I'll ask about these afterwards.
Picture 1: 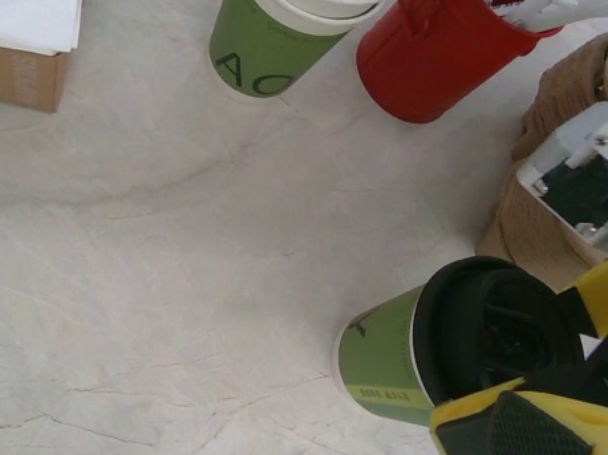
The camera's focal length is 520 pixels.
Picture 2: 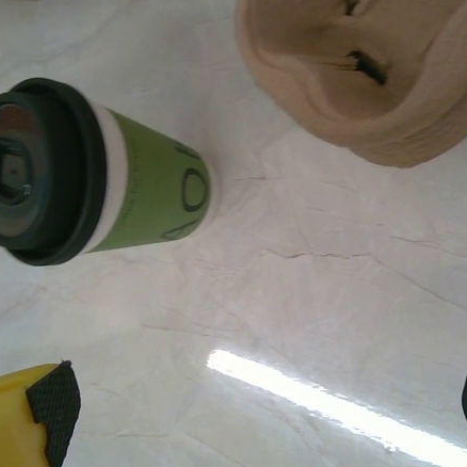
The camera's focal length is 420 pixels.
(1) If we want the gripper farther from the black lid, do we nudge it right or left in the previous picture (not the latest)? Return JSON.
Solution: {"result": "left"}
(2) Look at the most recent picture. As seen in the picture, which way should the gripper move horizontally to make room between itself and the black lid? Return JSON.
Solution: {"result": "right"}
